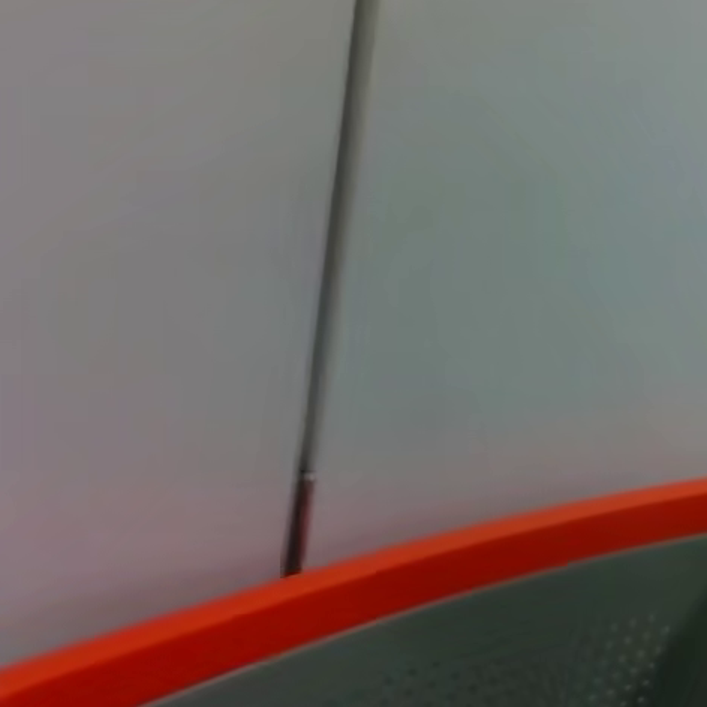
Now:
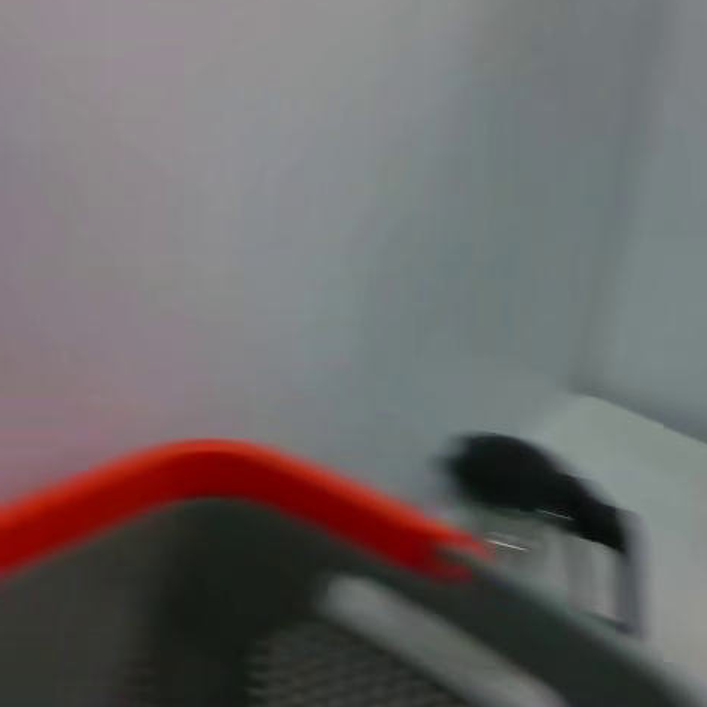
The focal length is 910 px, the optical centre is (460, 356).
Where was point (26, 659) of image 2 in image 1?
[590, 642]
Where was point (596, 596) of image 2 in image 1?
out of view
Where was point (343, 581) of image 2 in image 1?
out of view
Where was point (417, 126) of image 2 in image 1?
out of view
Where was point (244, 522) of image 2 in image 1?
out of view
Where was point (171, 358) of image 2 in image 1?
out of view
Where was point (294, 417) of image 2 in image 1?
out of view
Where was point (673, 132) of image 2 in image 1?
out of view
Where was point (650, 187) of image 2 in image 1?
out of view
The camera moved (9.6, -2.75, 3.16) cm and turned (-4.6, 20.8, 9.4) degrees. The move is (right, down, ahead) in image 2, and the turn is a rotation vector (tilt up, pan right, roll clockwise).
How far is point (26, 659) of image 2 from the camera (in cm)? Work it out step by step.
Same point in image 1: (590, 642)
Lens distortion: small
Without the rotation = (590, 642) rotated by (4.6, -20.8, -9.4) degrees = (297, 567)
Disparity in x = 297 − 26 = 271 px
Pixels from centre = 297 − 460 = -163 px
Depth = (focal length × move right − pixels from centre × move ahead) ÷ disparity = (910 × 9.6 − (-163) × 3.16) ÷ 271 = (8736 − (-515.08)) ÷ 271 = 9251.08 ÷ 271 = 34.1 cm
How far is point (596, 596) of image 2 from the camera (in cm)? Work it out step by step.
Same point in image 1: out of view, so can't triangulate
Depth by eye ≈ 62.7 cm
